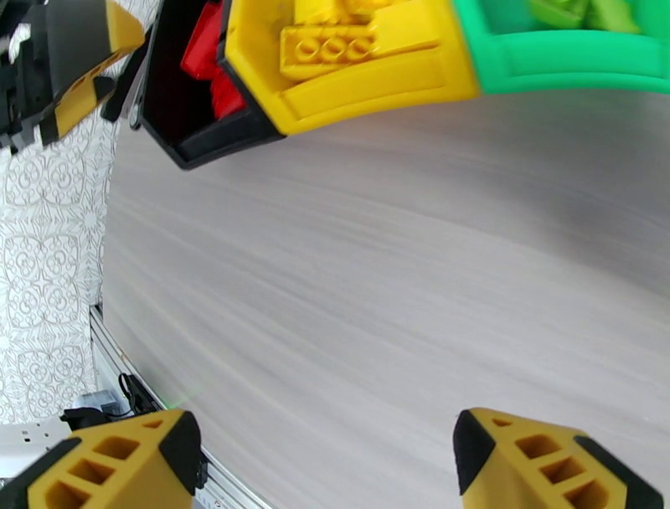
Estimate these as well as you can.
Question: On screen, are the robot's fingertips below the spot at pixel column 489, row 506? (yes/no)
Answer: No

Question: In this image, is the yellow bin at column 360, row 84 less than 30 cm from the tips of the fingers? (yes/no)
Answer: Yes

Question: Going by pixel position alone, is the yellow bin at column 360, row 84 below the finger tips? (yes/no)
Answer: No

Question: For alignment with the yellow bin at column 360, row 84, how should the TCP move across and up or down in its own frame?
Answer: Right: 1.2 cm, then up: 8.8 cm

